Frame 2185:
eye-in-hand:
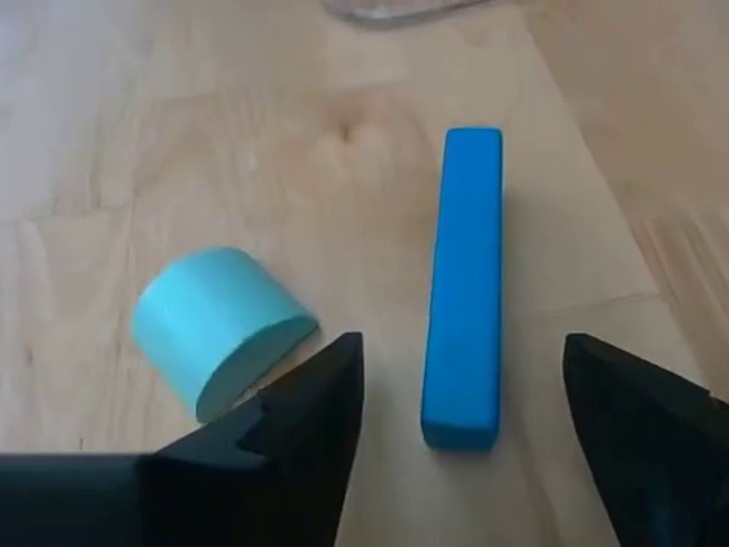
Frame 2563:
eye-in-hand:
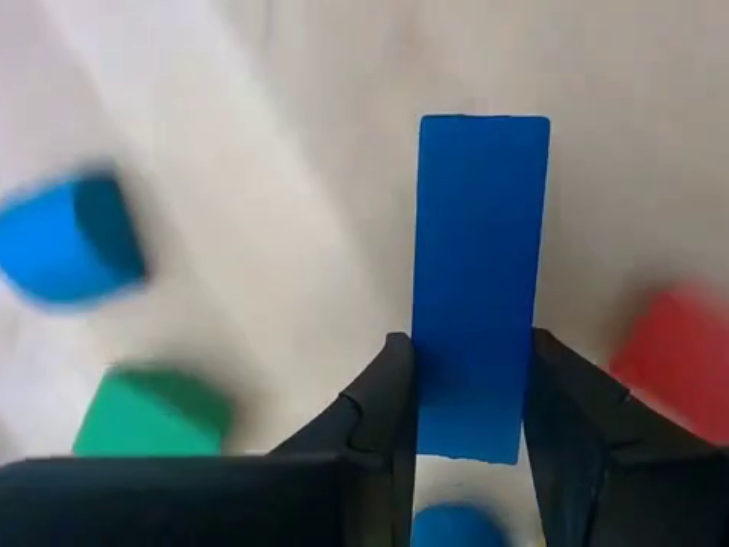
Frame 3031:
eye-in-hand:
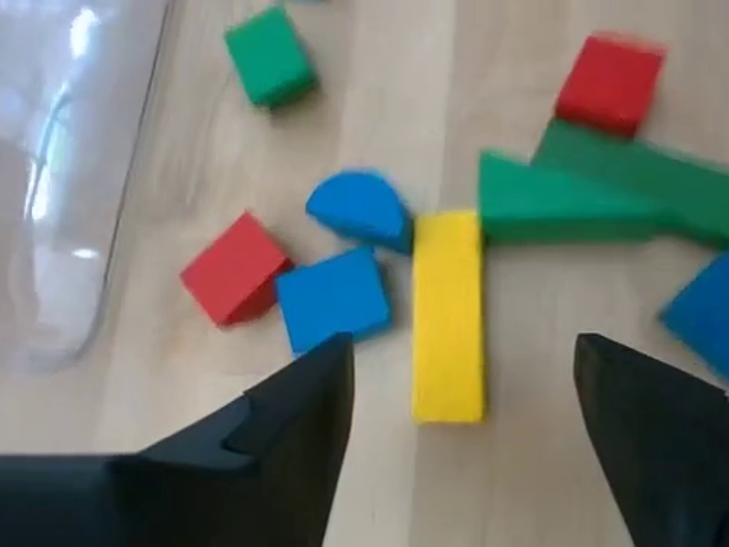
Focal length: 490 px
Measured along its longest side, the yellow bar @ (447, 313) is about 73 mm.
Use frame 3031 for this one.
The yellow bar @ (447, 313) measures 25 mm across.
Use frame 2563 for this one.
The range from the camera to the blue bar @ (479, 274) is 95 mm.
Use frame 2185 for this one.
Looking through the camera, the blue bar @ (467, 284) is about 104 mm away.
